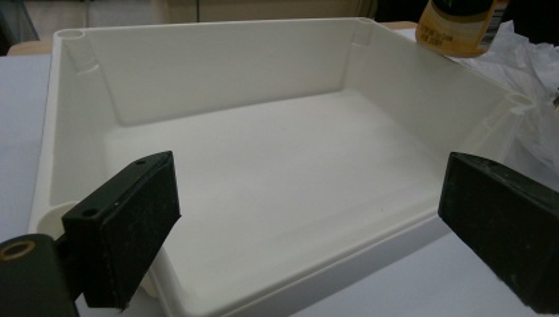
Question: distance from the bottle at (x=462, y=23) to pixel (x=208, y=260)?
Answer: 9.8 inches

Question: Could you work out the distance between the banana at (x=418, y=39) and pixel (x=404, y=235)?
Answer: I don't see any banana in this image.

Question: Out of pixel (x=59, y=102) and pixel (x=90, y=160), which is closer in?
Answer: pixel (x=59, y=102)

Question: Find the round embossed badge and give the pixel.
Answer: I don't see a round embossed badge.

